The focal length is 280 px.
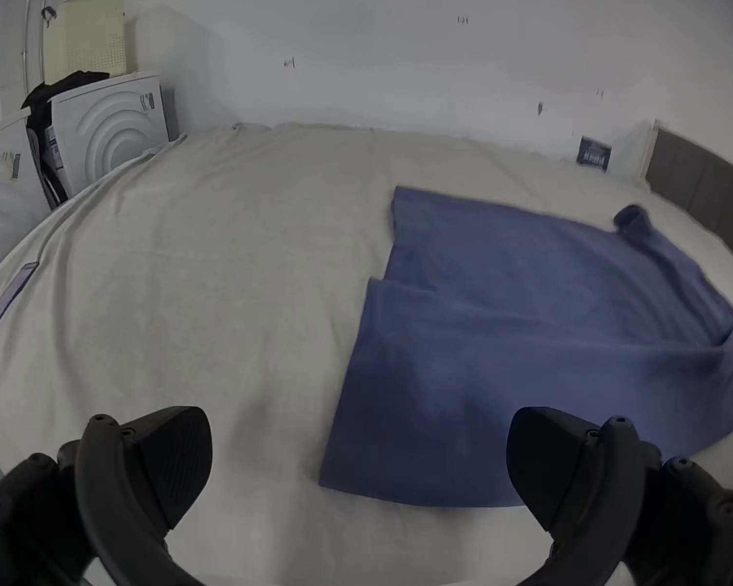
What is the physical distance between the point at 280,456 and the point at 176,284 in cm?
19.2

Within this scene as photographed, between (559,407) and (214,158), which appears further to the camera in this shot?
(214,158)

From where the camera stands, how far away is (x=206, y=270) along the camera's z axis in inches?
9.57

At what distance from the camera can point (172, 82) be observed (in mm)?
836

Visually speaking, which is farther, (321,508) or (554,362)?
(554,362)

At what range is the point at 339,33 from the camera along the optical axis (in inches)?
27.66

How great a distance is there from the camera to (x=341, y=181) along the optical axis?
0.406 metres

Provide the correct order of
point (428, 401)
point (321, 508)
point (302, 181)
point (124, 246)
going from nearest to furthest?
1. point (321, 508)
2. point (428, 401)
3. point (124, 246)
4. point (302, 181)

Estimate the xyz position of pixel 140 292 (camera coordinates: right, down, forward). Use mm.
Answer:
(-223, 3, 214)

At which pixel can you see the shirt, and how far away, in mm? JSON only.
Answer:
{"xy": [544, 354], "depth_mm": 186}

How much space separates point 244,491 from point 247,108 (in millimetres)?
1289

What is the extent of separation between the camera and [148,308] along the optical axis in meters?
0.202

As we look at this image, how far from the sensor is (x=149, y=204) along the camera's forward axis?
0.353 metres

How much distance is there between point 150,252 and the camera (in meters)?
0.261

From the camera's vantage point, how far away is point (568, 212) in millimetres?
386

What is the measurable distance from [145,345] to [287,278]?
0.138 m

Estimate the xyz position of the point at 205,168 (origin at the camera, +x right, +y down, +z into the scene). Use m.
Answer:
(-0.335, -0.257, 0.472)

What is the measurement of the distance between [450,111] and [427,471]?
109.7cm
